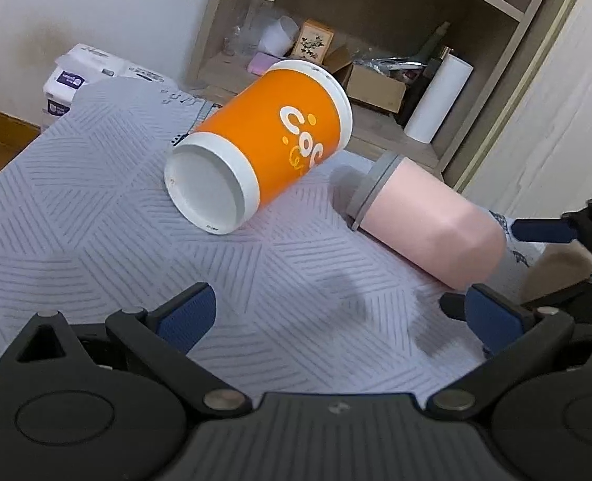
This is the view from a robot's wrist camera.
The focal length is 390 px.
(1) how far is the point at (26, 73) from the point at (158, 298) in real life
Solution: about 124 cm
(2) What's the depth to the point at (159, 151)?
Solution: about 28 cm
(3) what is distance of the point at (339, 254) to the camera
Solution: about 27 cm
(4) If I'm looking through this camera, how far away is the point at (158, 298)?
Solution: about 19 cm
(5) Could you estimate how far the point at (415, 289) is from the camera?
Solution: about 27 cm
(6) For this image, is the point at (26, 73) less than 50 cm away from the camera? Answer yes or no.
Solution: no
